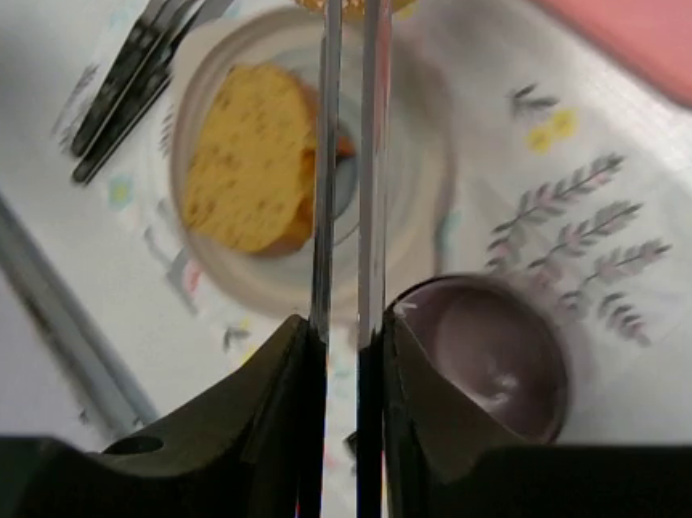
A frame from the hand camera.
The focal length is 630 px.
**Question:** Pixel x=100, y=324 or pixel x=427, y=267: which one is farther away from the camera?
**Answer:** pixel x=100, y=324

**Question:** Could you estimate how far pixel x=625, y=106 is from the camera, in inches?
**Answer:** 12.1 in

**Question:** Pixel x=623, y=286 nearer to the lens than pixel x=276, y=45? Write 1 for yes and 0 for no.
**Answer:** 1

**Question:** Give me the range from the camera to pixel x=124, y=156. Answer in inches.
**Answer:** 18.0 in

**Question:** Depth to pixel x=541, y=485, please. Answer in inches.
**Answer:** 1.3 in

